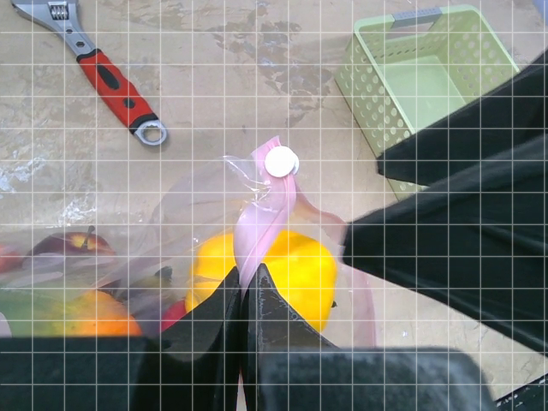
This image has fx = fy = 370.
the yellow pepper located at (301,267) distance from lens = 22.4 centimetres.
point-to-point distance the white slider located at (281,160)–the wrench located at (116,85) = 30.5 centimetres.
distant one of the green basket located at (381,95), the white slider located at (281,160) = The green basket.
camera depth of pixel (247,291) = 11.7 centimetres.
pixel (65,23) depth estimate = 41.1 centimetres.
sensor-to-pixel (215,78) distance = 45.0 centimetres.
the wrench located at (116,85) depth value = 39.4 centimetres.
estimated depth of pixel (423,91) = 52.9 centimetres.
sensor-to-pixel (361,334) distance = 38.3 centimetres.
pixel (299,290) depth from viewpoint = 21.4 centimetres.
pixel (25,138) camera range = 36.6 centimetres.
